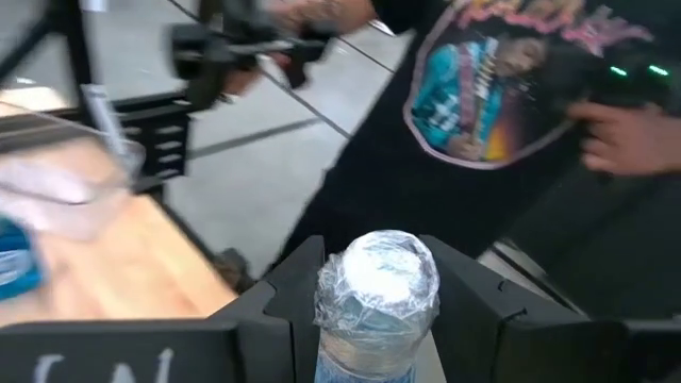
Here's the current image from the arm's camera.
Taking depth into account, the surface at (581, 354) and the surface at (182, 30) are 0.58 m apart.
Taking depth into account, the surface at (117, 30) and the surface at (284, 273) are 3.42 m apart.
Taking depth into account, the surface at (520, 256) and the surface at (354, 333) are 2.55 m apart.
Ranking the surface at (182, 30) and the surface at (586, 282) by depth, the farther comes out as the surface at (586, 282).
